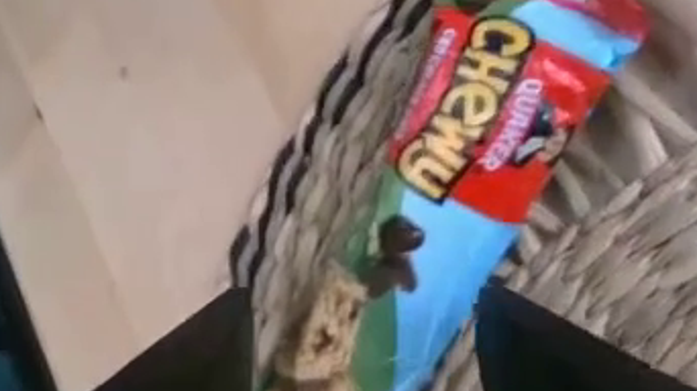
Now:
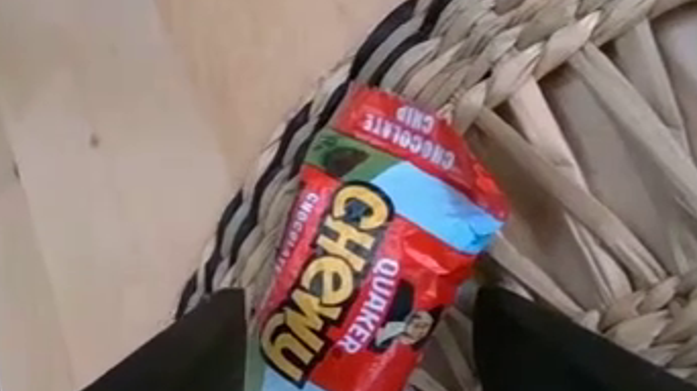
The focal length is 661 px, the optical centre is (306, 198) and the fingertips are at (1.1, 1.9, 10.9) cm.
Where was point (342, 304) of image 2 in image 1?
[484, 124]
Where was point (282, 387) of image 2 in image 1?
[419, 208]
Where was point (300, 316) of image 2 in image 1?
[441, 139]
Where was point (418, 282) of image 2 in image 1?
[559, 100]
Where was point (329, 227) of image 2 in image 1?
[469, 57]
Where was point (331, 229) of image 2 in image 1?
[471, 59]
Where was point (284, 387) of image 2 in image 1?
[422, 207]
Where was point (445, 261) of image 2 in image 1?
[586, 79]
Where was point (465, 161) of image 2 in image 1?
out of view
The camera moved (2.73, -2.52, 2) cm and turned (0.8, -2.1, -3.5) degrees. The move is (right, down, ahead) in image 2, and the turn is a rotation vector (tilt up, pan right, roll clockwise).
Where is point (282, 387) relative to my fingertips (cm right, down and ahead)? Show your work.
In image 1: (419, 208)
Lens distortion: small
Corrected for the turn = (419, 208) rotated by (-0.8, 2.1, 3.5) degrees = (443, 225)
Parallax in y = 225 − 387 = -162 px
Pixels from centre = 225 − 198 = 27 px
Depth = (focal length × move down − pixels from centre × move ahead) / parallax = (661 × (-2.52) − 27 × 2) / (-162) = (-1665.72 − 54) / (-162) = -1719.72 / (-162) = 10.6 cm
Right of the camera = (x − centre x) × depth / focal length = (282 − 306) × 10.6 / 661 = -0.4 cm
Down from the camera = (y − centre y) × depth / focal length = (387 − 198) × 10.6 / 661 = 3.0 cm
From the fingertips = (right, down, depth) − fingertips = (-0.4, 3.0, 10.6) − (1.1, 1.9, 10.9) = (-1.5, 1.1, -0.3) cm
Would closing now pinch that exact spot? maybe
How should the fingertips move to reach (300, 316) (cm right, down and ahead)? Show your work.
In image 1: (441, 139)
Lens distortion: small
Corrected for the turn = (441, 139) rotated by (-0.8, 2.1, 3.5) degrees = (469, 157)
Parallax in x = 469 − 300 = 169 px
Pixels from centre = 469 − 306 = 163 px
Depth = (focal length × move right − pixels from centre × move ahead) / parallax = (661 × 2.73 − 163 × 2) / 169 = (1804.53 − 326) / 169 = 1478.53 / 169 = 8.7 cm
Right of the camera = (x − centre x) × depth / focal length = (300 − 306) × 8.7 / 661 = -0.1 cm
Down from the camera = (y − centre y) × depth / focal length = (316 − 198) × 8.7 / 661 = 1.6 cm
From the fingertips = (right, down, depth) − fingertips = (-0.1, 1.6, 8.7) − (1.1, 1.9, 10.9) = (-1.2, -0.3, -2.2) cm
Would closing now pinch that exact spot? maybe
